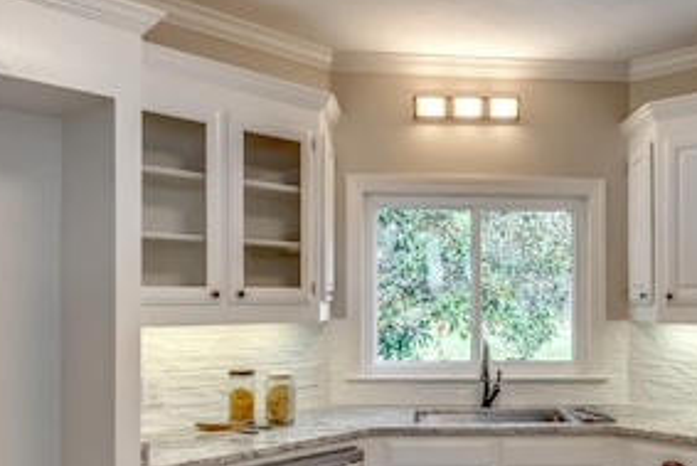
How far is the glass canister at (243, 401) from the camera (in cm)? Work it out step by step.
Endpoints: (241, 368), (241, 428)
Physical size ≈ 26.1 cm
Size in the image = 428 - 368 = 60 px
Focal length ≈ 730 px
Depth = focal length * physical size / size in the image = 730 * 26.1 / 60 = 317.6 cm
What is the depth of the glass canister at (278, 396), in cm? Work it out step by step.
Endpoints: (281, 372), (280, 426)
Physical size ≈ 24.4 cm
Size in the image = sqrt((281 - 280)^2 + (426 - 372)^2) = 54 px
Depth = focal length * physical size / size in the image = 730 * 24.4 / 54 = 329.9 cm
